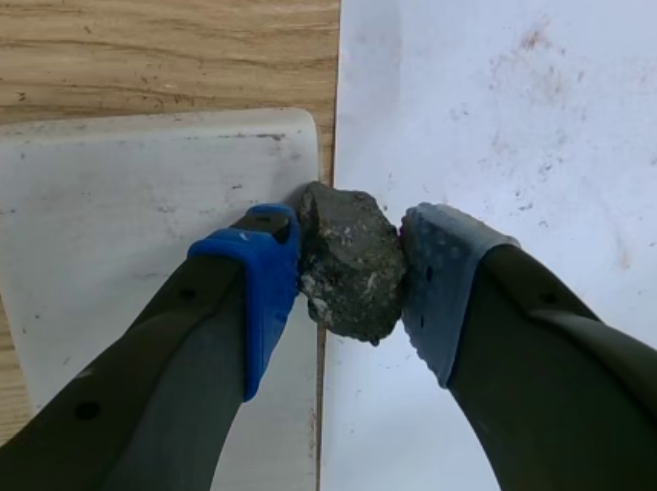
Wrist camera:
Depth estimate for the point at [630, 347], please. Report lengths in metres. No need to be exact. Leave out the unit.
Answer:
0.09
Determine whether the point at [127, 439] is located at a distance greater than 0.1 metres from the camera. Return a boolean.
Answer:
false
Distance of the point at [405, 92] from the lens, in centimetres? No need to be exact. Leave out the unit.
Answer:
13
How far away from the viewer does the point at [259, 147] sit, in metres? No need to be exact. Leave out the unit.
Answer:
0.11
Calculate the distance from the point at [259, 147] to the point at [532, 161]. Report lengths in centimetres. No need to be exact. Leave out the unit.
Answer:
7
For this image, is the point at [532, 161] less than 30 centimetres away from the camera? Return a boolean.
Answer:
true
